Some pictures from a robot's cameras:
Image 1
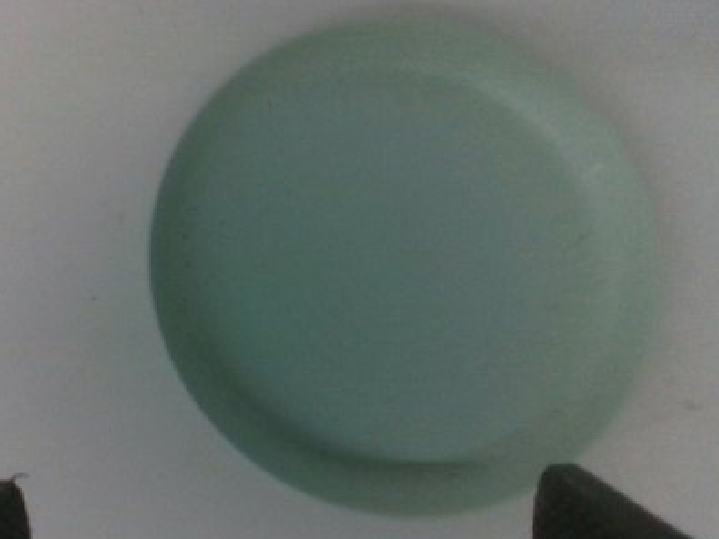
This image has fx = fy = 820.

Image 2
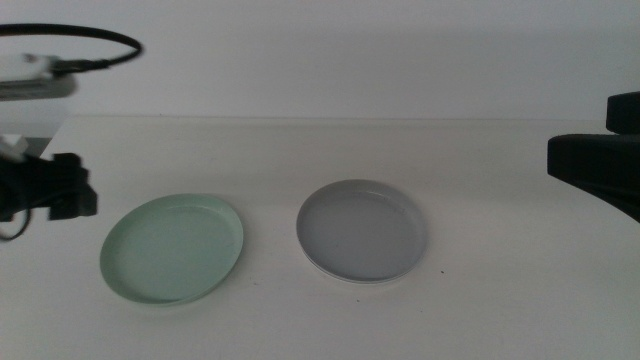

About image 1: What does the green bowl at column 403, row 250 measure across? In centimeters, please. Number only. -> 19.8
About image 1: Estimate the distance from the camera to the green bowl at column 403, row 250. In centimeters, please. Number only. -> 32.7
